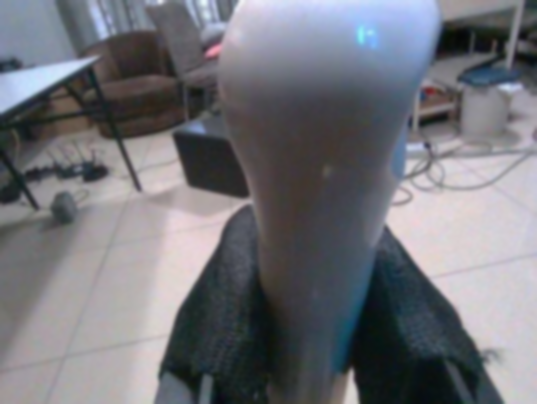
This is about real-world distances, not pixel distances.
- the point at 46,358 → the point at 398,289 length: 118.2 cm
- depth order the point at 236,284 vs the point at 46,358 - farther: the point at 46,358
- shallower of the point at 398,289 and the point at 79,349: the point at 398,289
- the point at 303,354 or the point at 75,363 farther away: the point at 75,363
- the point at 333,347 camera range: 6.5 cm
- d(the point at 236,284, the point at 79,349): 113.1 cm
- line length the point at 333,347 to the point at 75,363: 110.4 cm
